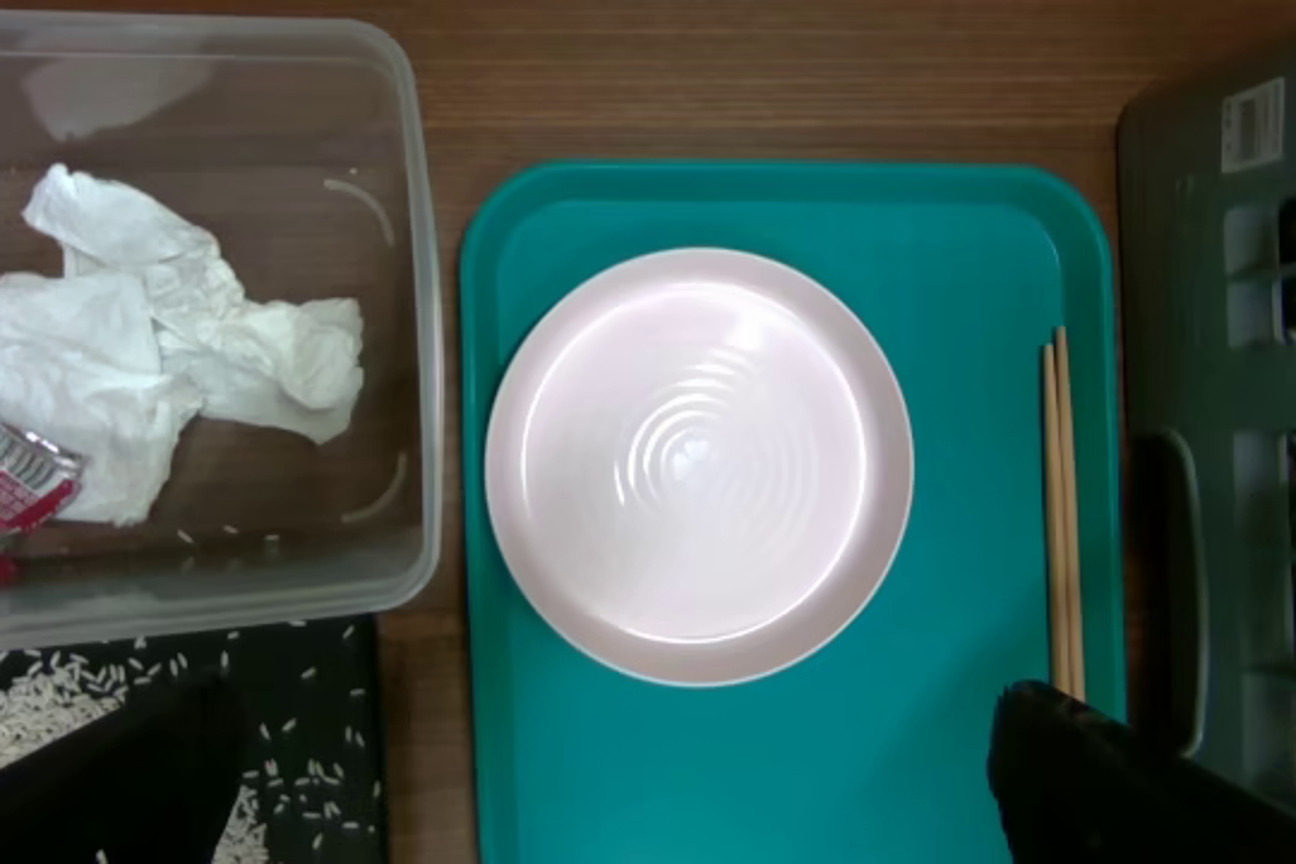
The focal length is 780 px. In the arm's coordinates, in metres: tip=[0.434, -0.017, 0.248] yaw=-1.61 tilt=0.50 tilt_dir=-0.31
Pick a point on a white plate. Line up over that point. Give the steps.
White plate: at (702, 435)
Spot straight below the gripper: (533, 529)
Error right in the image ~ 0.074 m
Error up in the image ~ 0.041 m
Image right, in the arm's axes = (cos(yaw), sin(yaw)) = (cos(-1.61), sin(-1.61)) = (-0.039, -0.999)
Image up, in the arm's axes = (-sin(yaw), cos(yaw)) = (0.999, -0.039)
Move = error right * image right + error up * image up = 0.074 * (-0.039, -0.999) + 0.041 * (0.999, -0.039) = (0.038, -0.076) m
New position = tip + move = (0.434, -0.017) + (0.038, -0.076) = (0.472, -0.093) m
Length of the move = sqrt(0.038**2 + (-0.076)**2) = 0.085 m
Lined up before the move (within 0.02 m)? 0.085 >= 0.02, so no
